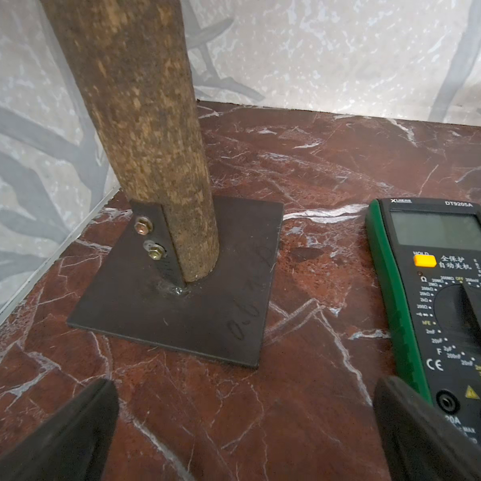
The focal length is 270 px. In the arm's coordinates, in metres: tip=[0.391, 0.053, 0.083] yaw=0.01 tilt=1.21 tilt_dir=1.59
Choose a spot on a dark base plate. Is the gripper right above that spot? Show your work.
Dark base plate: pixel (205, 319)
Where the gripper would land: (251, 433)
Error right in the picture ~ -0.030 m
Error up in the picture ~ 0.063 m
Picture right, in the arm's axes = (cos(yaw), sin(yaw)) = (cos(0.01), sin(0.01)) = (1.000, 0.010)
Picture up, in the arm's axes = (-sin(yaw), cos(yaw)) = (-0.010, 1.000)
Move = error right * picture right + error up * picture up = -0.030 * (1.000, 0.010) + 0.063 * (-0.010, 1.000) = (-0.031, 0.063) m
New position = tip + move = (0.391, 0.053) + (-0.031, 0.063) = (0.360, 0.116) m
Distance to move = sqrt((-0.031)**2 + 0.063**2) = 0.070 m
Lined up (within 0.02 m)? 0.070 >= 0.02, so no
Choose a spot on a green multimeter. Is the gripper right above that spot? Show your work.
Green multimeter: pixel (475, 349)
Where the gripper would land: (251, 433)
Error right in the picture ~ 0.124 m
Error up in the picture ~ 0.030 m
Picture right, in the arm's axes = (cos(yaw), sin(yaw)) = (cos(0.01), sin(0.01)) = (1.000, 0.010)
Picture up, in the arm's axes = (-sin(yaw), cos(yaw)) = (-0.010, 1.000)
Move = error right * picture right + error up * picture up = 0.124 * (1.000, 0.010) + 0.030 * (-0.010, 1.000) = (0.124, 0.031) m
New position = tip + move = (0.391, 0.053) + (0.124, 0.031) = (0.515, 0.084) m
Distance to move = sqrt(0.124**2 + 0.031**2) = 0.128 m
Lined up (within 0.02 m)? 0.128 >= 0.02, so no
